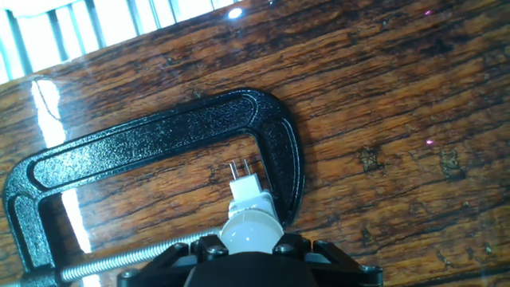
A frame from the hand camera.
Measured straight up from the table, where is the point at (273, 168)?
1.5 cm.
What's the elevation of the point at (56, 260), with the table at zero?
1.7 cm.
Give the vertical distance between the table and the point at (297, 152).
1.5 cm.
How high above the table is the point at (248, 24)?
0.0 cm.
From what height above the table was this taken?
35.5 cm.
